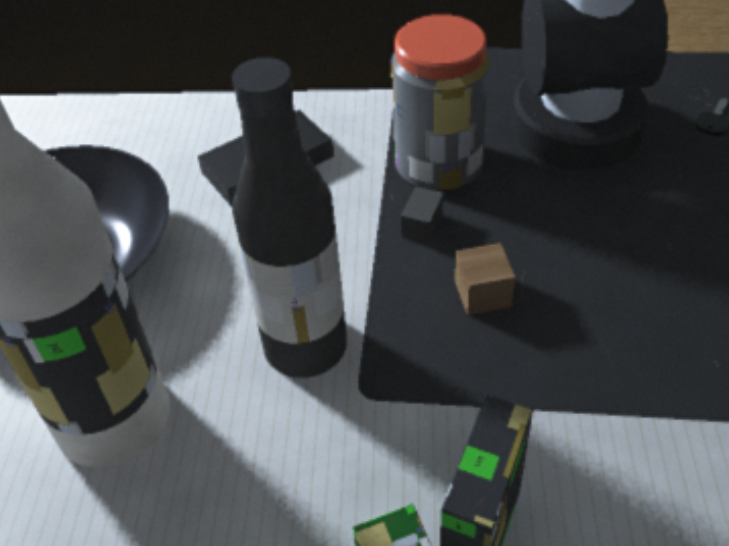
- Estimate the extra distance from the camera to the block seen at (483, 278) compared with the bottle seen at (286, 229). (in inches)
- 4.5 inches
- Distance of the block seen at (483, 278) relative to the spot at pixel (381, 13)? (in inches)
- 25.0 inches
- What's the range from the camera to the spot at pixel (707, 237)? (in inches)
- 25.6 inches
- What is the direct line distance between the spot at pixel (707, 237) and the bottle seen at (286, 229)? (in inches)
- 13.9 inches
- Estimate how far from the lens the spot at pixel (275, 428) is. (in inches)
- 22.1 inches
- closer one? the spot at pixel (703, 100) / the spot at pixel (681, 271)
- the spot at pixel (681, 271)
